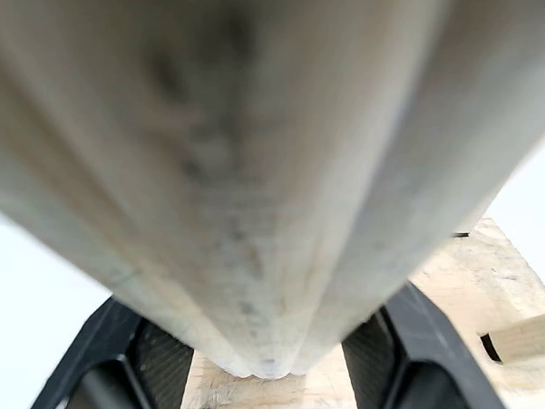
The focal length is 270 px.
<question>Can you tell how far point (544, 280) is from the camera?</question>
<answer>16.8 cm.</answer>
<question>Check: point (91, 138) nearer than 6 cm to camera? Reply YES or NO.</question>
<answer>YES.</answer>
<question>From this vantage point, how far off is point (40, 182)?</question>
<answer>3.9 cm.</answer>
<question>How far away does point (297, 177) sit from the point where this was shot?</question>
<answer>3.8 cm.</answer>
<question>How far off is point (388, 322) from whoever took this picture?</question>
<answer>5.9 cm.</answer>
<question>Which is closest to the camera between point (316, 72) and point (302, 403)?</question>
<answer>Point (316, 72).</answer>
